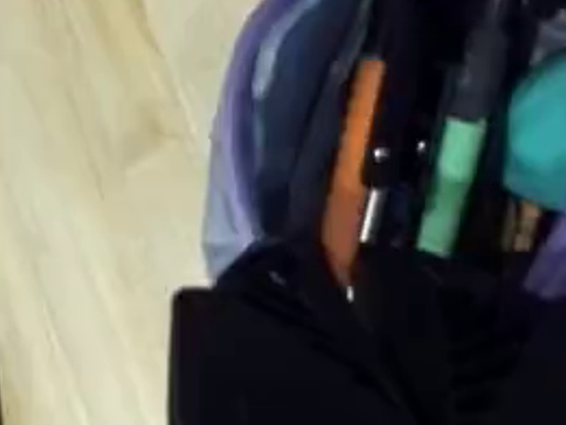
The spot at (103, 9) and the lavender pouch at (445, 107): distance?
181 millimetres
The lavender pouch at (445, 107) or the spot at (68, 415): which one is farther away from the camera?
The spot at (68, 415)
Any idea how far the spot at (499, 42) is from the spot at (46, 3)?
224 millimetres
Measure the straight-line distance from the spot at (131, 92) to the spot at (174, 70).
28 millimetres
